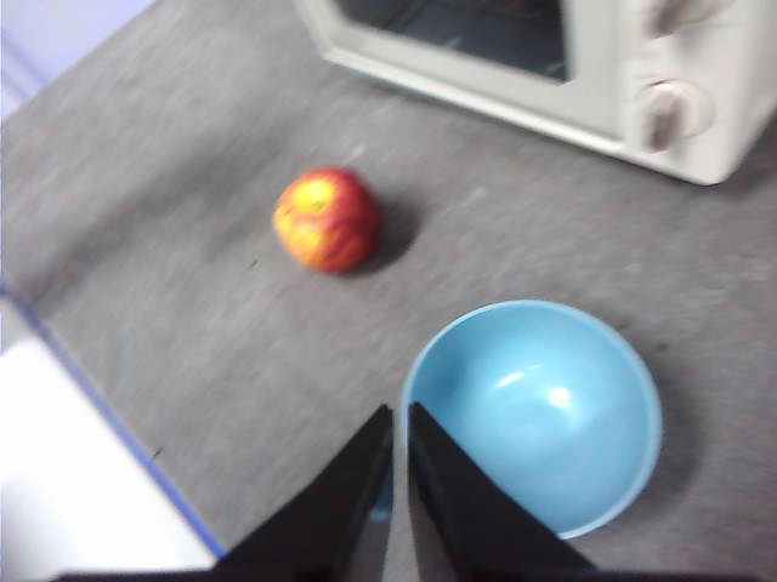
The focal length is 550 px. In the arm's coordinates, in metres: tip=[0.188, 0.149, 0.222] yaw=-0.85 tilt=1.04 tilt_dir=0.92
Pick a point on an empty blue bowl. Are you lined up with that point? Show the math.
Empty blue bowl: pixel (534, 412)
Going straight down, the gripper lands at: (519, 574)
Offset right in the picture ≈ 0.020 m
Offset up in the picture ≈ 0.081 m
Picture right, in the arm's axes = (cos(yaw), sin(yaw)) = (cos(-0.85), sin(-0.85)) = (0.660, -0.751)
Picture up, in the arm's axes = (-sin(yaw), cos(yaw)) = (0.751, 0.660)
Move = offset right × picture right + offset up × picture up = 0.020 × (0.660, -0.751) + 0.081 × (0.751, 0.660) = (0.074, 0.038) m
Goal = tip + move = (0.188, 0.149) + (0.074, 0.038) = (0.262, 0.187) m
Distance to move = √(0.074² + 0.038²) = 0.083 m
Lined up (within 0.02 m)? 0.083 ≥ 0.02, so no
